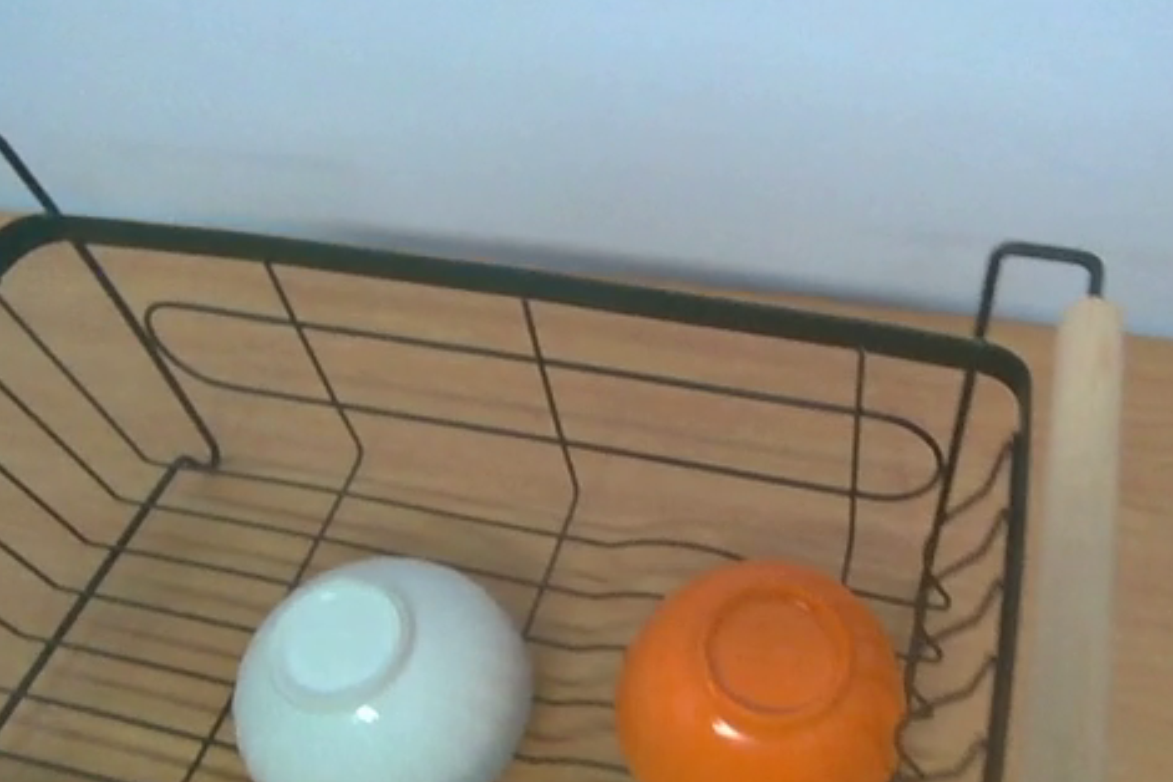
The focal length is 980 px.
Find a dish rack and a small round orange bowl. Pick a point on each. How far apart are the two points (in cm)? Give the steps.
Dish rack: pixel (195, 417), depth ≈ 51.2 cm
Small round orange bowl: pixel (760, 703), depth ≈ 34.5 cm
Gap in the image plane ≈ 31.5 cm
Depth gap = 51.2 − 34.5 = 16.7 cm
Straight-line distance = √(gap in the image plane² + depth gap²) = √(31.5² + 16.7²) = 35.7 cm
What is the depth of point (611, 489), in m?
0.489
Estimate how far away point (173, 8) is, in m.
0.492
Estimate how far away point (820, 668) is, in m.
0.351
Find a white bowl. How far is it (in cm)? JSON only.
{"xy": [382, 683], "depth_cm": 35.7}
